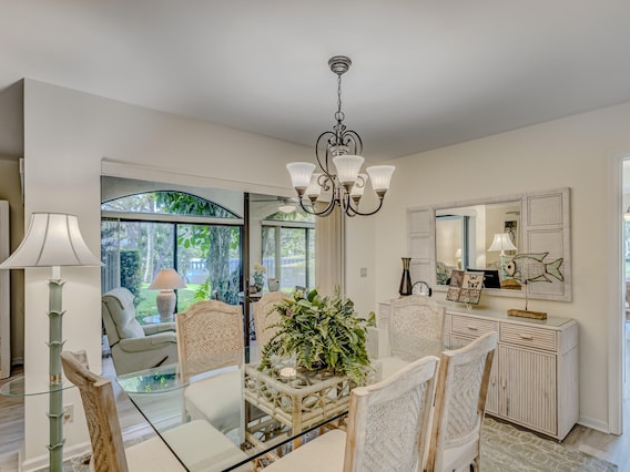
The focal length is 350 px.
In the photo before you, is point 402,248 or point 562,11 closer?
point 562,11

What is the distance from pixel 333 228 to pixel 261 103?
1.86m

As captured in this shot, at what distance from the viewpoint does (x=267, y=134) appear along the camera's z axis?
3.47 meters

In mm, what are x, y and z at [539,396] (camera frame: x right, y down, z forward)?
(1725, 1230, 2626)

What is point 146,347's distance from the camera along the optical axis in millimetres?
3399

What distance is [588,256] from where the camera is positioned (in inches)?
111

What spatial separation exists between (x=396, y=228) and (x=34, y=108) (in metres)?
3.56

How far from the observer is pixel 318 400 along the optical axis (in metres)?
1.69

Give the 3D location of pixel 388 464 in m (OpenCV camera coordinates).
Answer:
(0.26, 0.79, 1.20)

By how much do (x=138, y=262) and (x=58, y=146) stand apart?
2093 mm

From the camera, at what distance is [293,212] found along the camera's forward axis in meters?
4.04

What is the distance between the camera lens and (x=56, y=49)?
2.01 meters

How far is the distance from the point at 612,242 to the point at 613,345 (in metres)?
0.81

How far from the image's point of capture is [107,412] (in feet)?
3.68

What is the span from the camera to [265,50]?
197 centimetres

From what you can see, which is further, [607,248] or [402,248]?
[402,248]

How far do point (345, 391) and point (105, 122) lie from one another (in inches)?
101

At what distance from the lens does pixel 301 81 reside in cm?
233

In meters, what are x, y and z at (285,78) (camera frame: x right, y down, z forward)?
(-0.19, -1.05, 2.29)

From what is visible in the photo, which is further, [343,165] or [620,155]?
[620,155]

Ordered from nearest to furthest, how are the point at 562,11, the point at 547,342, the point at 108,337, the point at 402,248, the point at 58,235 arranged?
the point at 562,11 < the point at 58,235 < the point at 547,342 < the point at 108,337 < the point at 402,248

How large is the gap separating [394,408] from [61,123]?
2.81 m

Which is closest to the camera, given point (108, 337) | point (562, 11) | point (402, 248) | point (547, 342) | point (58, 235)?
point (562, 11)
